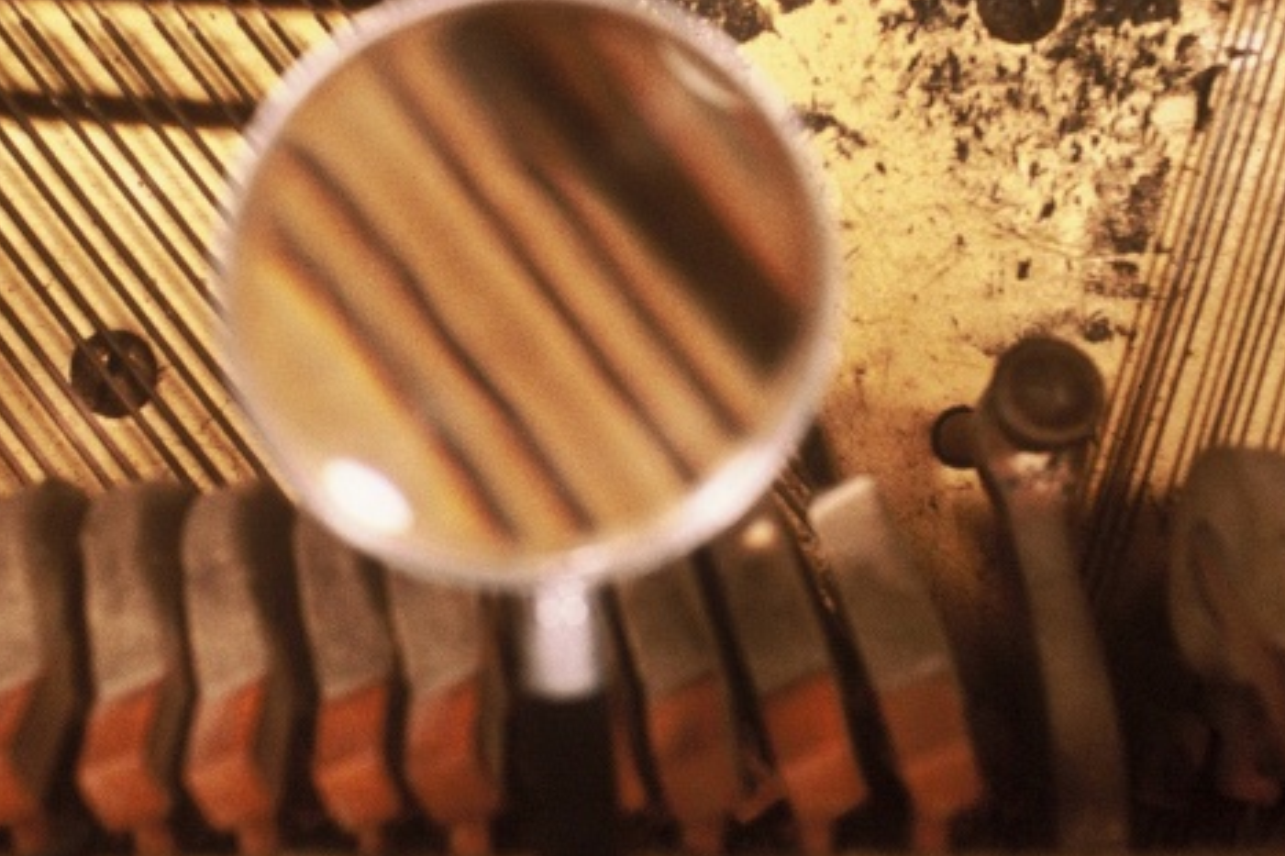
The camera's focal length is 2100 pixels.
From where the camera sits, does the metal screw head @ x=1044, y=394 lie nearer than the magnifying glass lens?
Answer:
No.
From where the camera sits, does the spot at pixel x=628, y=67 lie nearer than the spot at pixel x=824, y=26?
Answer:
Yes.
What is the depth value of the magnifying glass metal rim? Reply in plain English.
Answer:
The camera is 22.5 cm from the magnifying glass metal rim.
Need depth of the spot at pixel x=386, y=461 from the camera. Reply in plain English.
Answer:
It's about 22.8 cm away.
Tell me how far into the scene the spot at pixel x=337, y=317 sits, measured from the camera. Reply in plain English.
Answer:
23.1 cm.
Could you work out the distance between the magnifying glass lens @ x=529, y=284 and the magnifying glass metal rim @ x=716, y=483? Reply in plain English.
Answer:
Around 3.0 cm, point to point.
